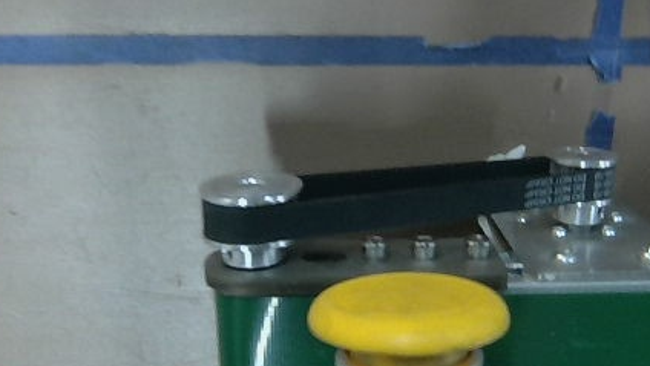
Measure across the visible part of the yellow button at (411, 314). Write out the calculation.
True size ~ 4.2 cm
Endpoints: (308, 314), (508, 314)
Size in the image = 508 - 308 = 200 px
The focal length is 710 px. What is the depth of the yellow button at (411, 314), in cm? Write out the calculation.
Depth = focal length * true size / size in the image = 710 * 4.2 / 200 = 14.9 cm
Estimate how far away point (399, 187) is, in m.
0.197
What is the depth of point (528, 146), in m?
0.253
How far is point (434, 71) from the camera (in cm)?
24.4
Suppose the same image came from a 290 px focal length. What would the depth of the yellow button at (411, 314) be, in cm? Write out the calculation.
Depth = focal length * true size / size in the image = 290 * 4.2 / 200 = 6.1 cm
